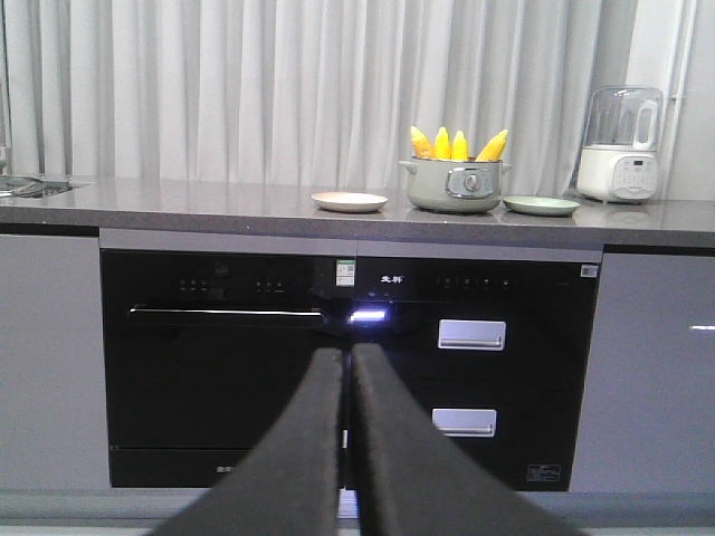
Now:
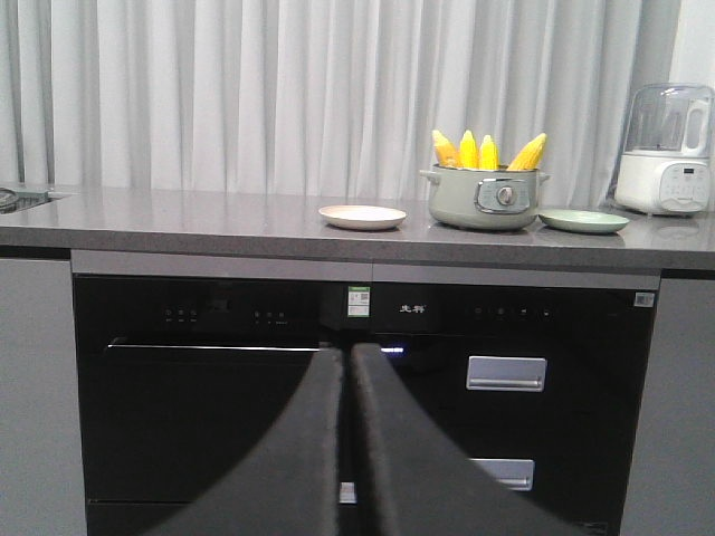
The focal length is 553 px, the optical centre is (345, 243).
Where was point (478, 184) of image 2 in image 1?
[448, 173]
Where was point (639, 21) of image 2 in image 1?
[597, 30]
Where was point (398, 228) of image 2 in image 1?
[380, 211]
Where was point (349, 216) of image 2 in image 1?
[337, 200]
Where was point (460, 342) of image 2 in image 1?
[433, 307]
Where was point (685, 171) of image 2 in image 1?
[635, 163]
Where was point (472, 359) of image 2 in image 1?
[442, 322]
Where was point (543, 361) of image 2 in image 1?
[503, 324]
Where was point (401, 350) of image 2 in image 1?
[382, 314]
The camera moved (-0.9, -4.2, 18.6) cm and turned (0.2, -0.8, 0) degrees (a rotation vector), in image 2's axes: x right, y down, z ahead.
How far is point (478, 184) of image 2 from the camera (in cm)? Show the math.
Same point in image 1: (448, 173)
Lens distortion: small
With the camera's turn undone = (448, 173) rotated by (-0.2, 0.8, 0) degrees = (456, 175)
Shift in x = 456 - 478 = -22 px
Pixels from centre = 456 - 345 = 111 px
Depth = (focal length * move right - pixels from centre * move ahead) / shift = (553 * (-0.9) - 111 * 18.6) / (-22) = (-497.7 - 2064.6) / (-22) = -2562.3 / (-22) = 116.5 cm
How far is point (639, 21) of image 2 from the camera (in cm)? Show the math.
Same point in image 1: (597, 30)
Lens distortion: small
With the camera's turn undone = (597, 30) rotated by (-0.2, 0.8, 0) degrees = (606, 31)
Shift in x = 606 - 639 = -33 px
Pixels from centre = 606 - 345 = 261 px
Depth = (focal length * move right - pixels from centre * move ahead) / shift = (553 * (-0.9) - 261 * 18.6) / (-33) = (-497.7 - 4854.6) / (-33) = -5352.3 / (-33) = 162.2 cm
